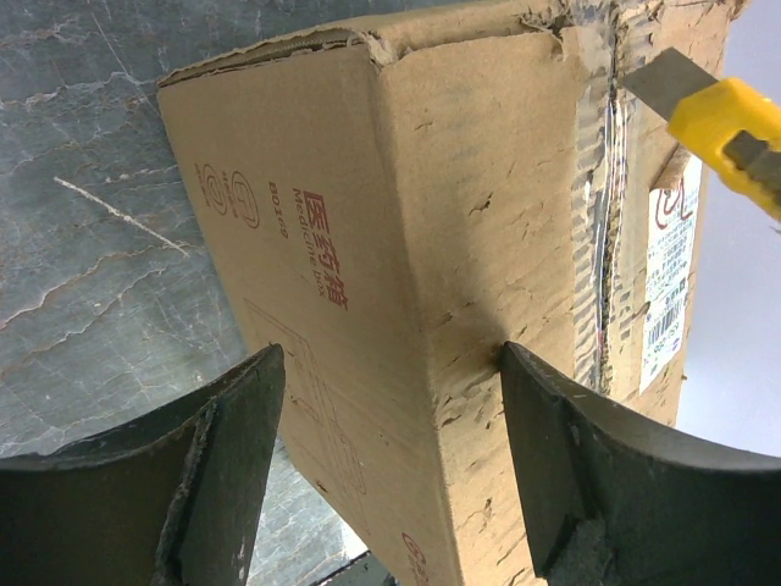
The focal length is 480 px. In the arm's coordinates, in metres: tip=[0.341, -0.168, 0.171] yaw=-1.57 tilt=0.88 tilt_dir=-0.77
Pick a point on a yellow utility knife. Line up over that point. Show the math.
Yellow utility knife: at (723, 121)
Spot straight below the gripper: (379, 351)
Offset right in the picture ~ 0.071 m
Offset up in the picture ~ 0.069 m
Picture right, in the arm's axes = (cos(yaw), sin(yaw)) = (cos(-1.57), sin(-1.57)) = (0.001, -1.000)
Picture up, in the arm's axes = (-sin(yaw), cos(yaw)) = (1.000, 0.001)
Move = offset right * picture right + offset up * picture up = 0.071 * (0.001, -1.000) + 0.069 * (1.000, 0.001) = (0.069, -0.071) m
Goal = tip + move = (0.341, -0.168) + (0.069, -0.071) = (0.410, -0.239) m
Length of the move = sqrt(0.069**2 + (-0.071)**2) = 0.099 m
Lined up before moving (within 0.02 m)? 0.099 >= 0.02, so no
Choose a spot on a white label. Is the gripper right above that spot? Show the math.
White label: at (671, 206)
Spot straight below the gripper: (379, 351)
Offset right in the picture ~ 0.135 m
Offset up in the picture ~ 0.038 m
Picture right, in the arm's axes = (cos(yaw), sin(yaw)) = (cos(-1.57), sin(-1.57)) = (0.001, -1.000)
Picture up, in the arm's axes = (-sin(yaw), cos(yaw)) = (1.000, 0.001)
Move = offset right * picture right + offset up * picture up = 0.135 * (0.001, -1.000) + 0.038 * (1.000, 0.001) = (0.038, -0.135) m
Goal = tip + move = (0.341, -0.168) + (0.038, -0.135) = (0.379, -0.303) m
Length of the move = sqrt(0.038**2 + (-0.135)**2) = 0.140 m
Lined up (within 0.02 m)? 0.140 >= 0.02, so no
